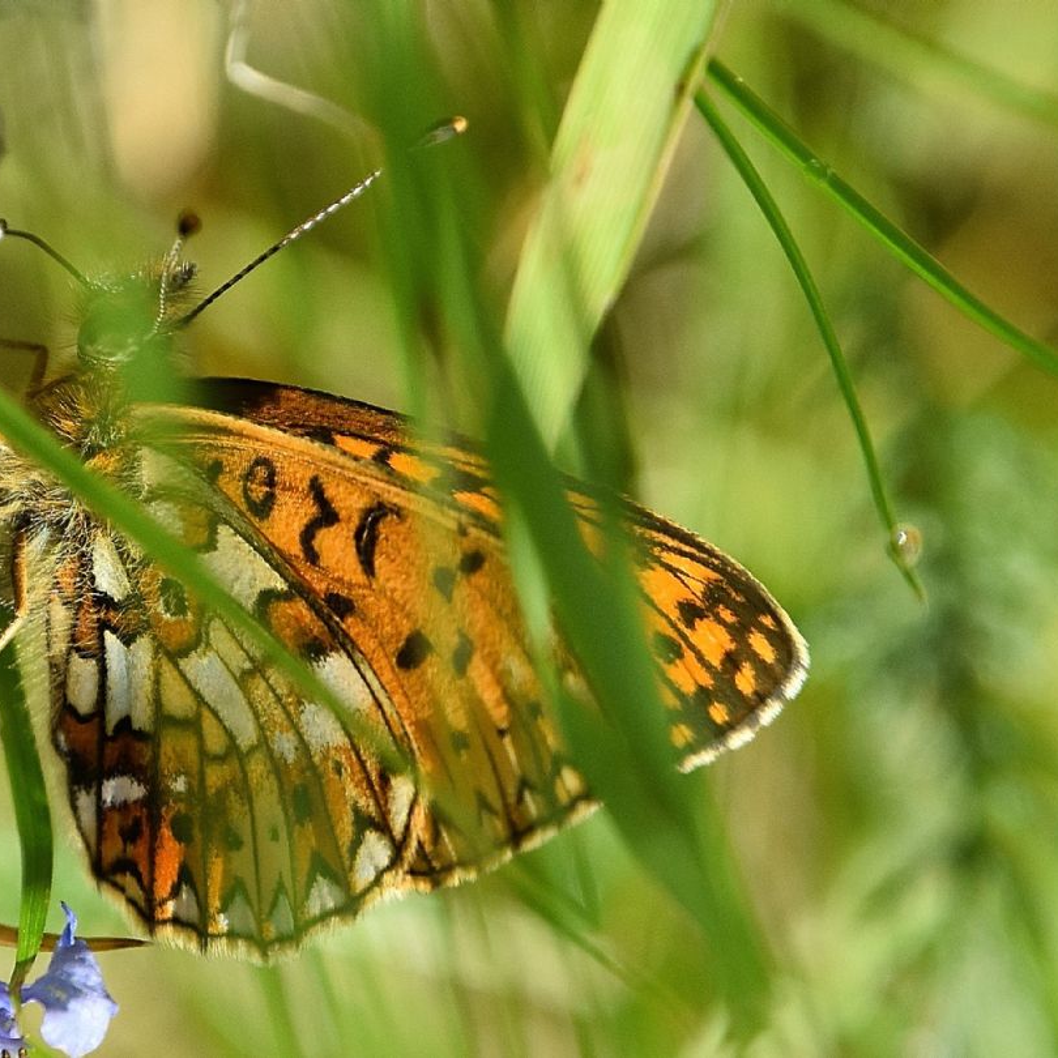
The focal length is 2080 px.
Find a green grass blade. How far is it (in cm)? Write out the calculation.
Position in the image: (823, 333)
Edges: (703, 93), (925, 597)
Span in the image = √((925 − 703)² + (597 − 93)²) = 551 px
True span ≈ 1.3 cm
Distance = focal length × true span ÷ span in the image = 2080 × 1.3 ÷ 551 = 4.9 cm
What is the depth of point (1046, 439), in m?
0.084
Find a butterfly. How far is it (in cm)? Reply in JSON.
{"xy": [348, 605], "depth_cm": 6.5}
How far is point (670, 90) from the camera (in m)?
0.048
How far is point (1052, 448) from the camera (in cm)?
8.4
